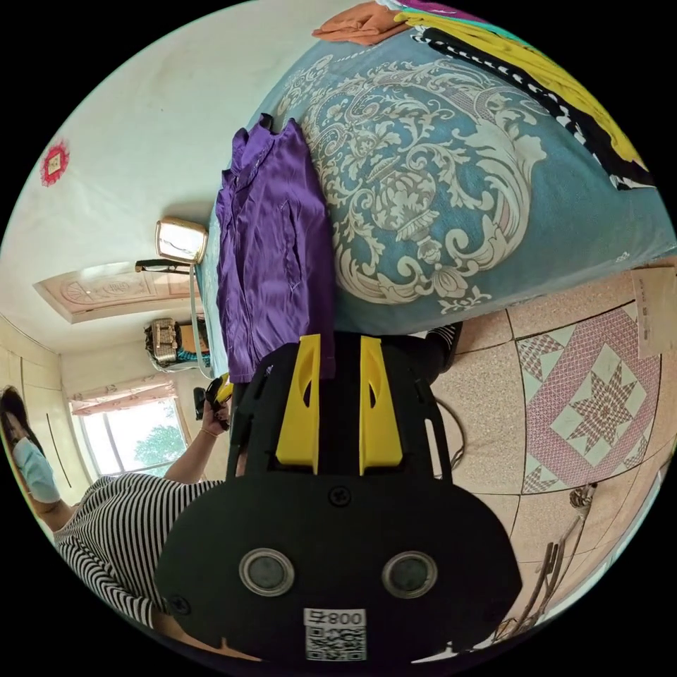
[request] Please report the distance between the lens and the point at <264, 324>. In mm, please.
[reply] Close to 390 mm.
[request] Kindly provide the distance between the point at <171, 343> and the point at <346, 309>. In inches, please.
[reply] It comes to 118.5 in.
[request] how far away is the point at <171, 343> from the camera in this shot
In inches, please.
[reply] Depth: 83.9 in.
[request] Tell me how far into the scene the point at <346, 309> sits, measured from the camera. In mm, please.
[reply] It's about 249 mm away.
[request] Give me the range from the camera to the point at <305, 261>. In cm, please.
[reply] Estimated at 23.9 cm.
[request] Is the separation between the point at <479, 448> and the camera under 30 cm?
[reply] no
